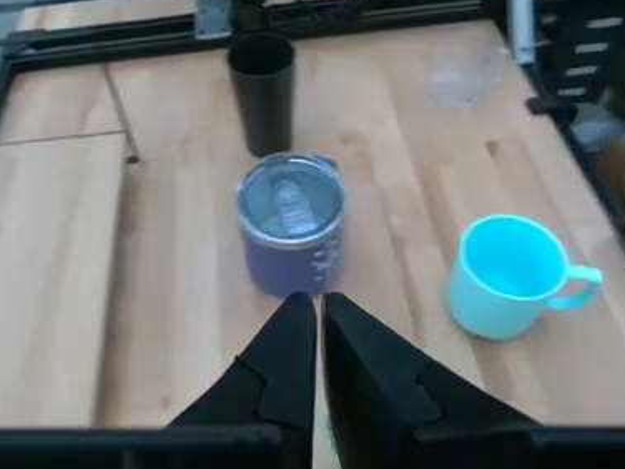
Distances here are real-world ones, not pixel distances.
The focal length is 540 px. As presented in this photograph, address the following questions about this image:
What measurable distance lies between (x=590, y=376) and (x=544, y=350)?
0.138ft

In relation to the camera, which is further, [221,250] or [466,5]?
[466,5]

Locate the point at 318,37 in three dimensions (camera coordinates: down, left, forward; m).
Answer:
(-0.295, -0.007, 0.805)

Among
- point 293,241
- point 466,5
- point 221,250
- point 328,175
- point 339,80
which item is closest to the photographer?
point 293,241

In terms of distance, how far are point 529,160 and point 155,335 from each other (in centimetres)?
46.7

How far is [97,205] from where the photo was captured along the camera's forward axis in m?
0.557

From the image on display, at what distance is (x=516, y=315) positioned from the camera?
0.460 m

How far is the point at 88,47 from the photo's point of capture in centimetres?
77.6

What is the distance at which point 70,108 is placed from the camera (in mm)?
716

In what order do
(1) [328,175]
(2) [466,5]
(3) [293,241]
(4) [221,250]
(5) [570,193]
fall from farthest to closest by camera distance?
(2) [466,5]
(5) [570,193]
(4) [221,250]
(1) [328,175]
(3) [293,241]

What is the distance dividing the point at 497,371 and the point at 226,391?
478mm

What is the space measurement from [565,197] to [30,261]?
0.574 meters

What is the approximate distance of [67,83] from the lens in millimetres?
748

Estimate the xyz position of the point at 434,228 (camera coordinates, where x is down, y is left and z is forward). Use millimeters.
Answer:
(-6, -130, 594)

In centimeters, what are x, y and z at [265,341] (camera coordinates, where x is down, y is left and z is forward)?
(1.6, 0.7, 8.1)

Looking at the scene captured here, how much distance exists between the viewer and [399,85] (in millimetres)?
736

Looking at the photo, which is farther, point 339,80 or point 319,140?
point 339,80

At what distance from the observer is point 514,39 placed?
0.766 m

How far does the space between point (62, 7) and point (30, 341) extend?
0.639m

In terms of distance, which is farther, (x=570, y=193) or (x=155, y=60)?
(x=155, y=60)

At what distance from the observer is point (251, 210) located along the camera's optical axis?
0.482 meters

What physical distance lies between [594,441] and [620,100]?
1916 millimetres

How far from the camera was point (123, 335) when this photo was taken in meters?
0.518
